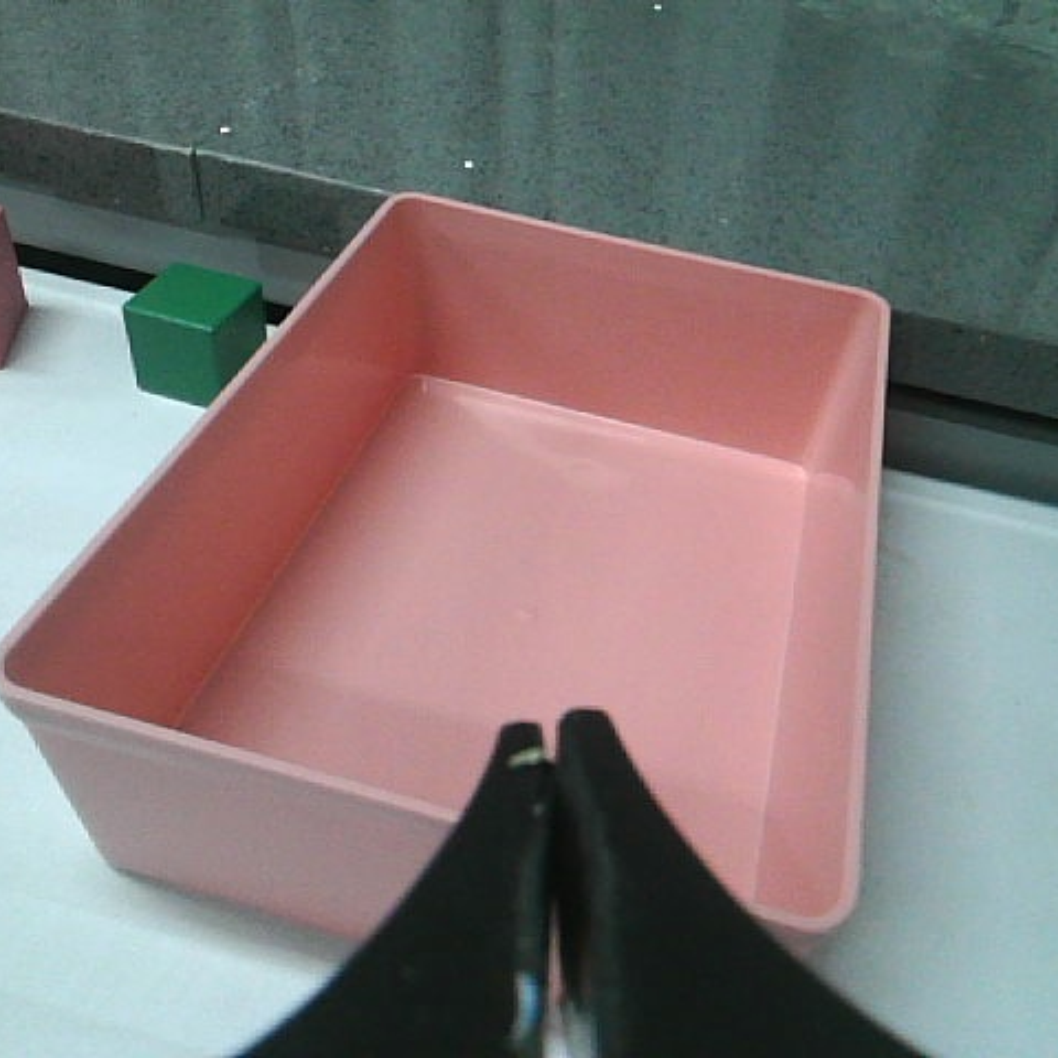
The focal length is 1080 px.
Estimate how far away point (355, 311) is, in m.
0.49
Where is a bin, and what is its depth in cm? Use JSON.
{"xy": [402, 818], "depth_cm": 28.1}
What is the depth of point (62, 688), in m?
0.33
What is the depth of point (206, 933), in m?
0.35
